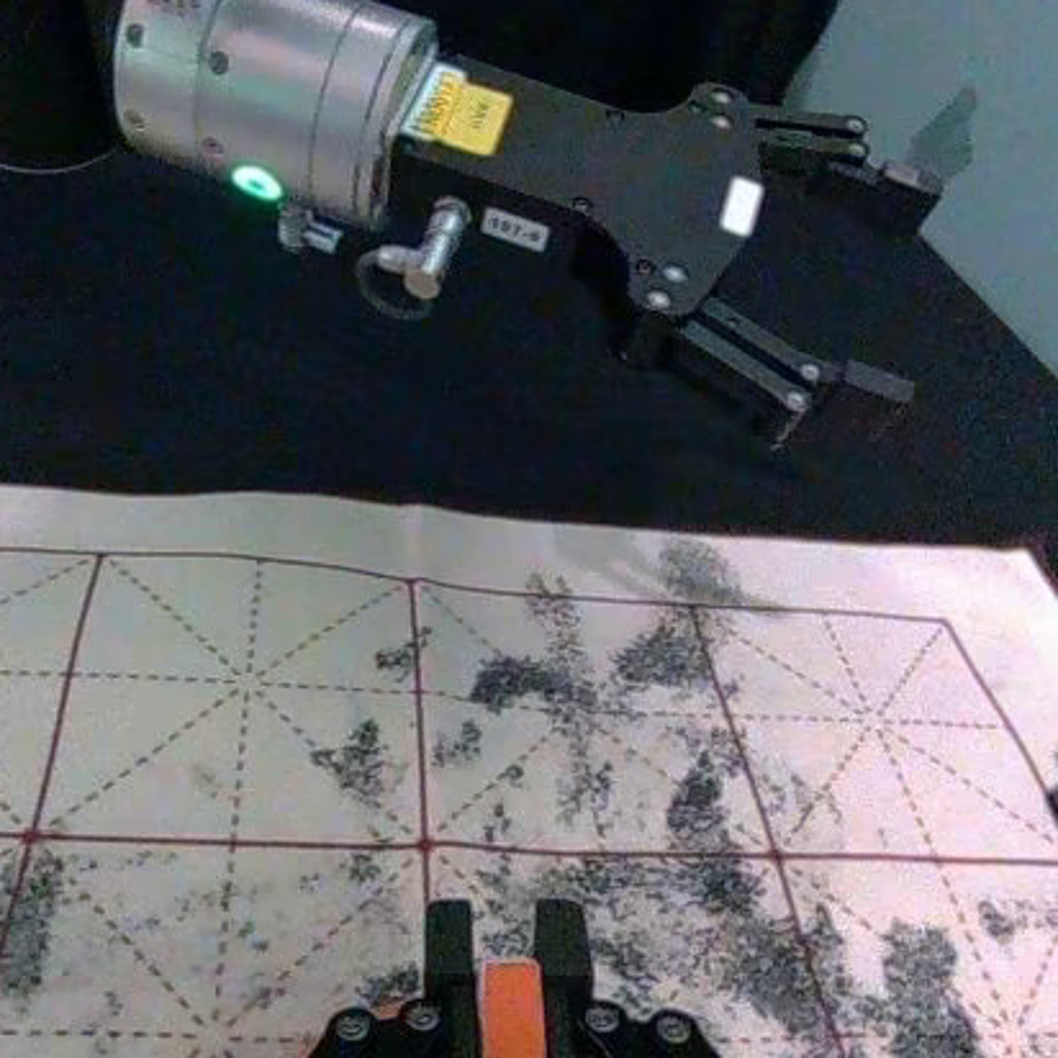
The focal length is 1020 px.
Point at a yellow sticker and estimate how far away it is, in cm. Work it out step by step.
Location: (476, 121)
Edges: (424, 99), (503, 129)
Span in the image = √((503 − 424)² + (129 − 99)²) = 85 px
Real span ≈ 2.3 cm
Depth = focal length × real span ÷ span in the image = 1020 × 2.3 ÷ 85 = 27.6 cm
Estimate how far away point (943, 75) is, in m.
0.639
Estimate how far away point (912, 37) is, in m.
0.674
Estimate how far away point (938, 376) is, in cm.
50.6
